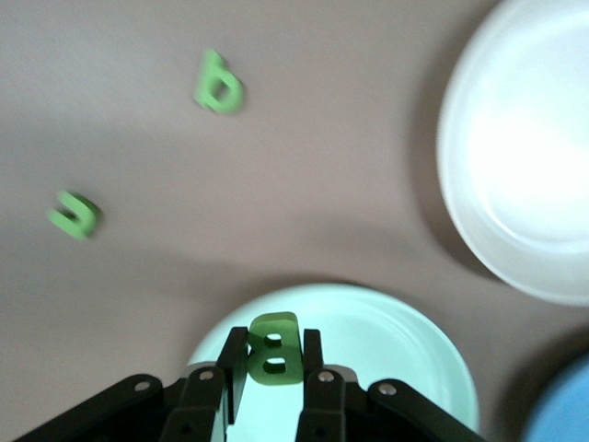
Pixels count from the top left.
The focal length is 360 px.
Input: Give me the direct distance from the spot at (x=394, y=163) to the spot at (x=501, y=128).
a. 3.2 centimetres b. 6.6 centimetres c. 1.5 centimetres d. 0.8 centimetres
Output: b
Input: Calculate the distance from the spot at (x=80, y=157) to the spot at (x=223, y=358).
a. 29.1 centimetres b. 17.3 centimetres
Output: b
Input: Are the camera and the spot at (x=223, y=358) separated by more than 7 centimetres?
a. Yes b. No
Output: a
